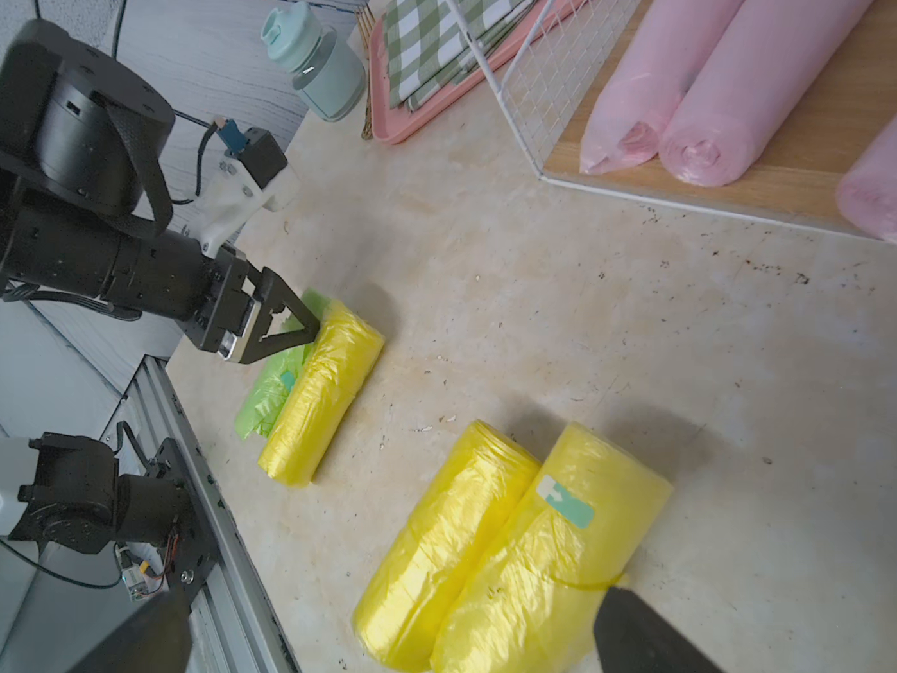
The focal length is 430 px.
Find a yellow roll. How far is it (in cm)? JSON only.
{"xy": [475, 492], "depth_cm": 22.9}
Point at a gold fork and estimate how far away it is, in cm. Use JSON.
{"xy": [367, 23], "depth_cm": 55.8}
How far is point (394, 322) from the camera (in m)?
0.370
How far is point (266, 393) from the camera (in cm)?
38.1
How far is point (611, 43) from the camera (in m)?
0.317
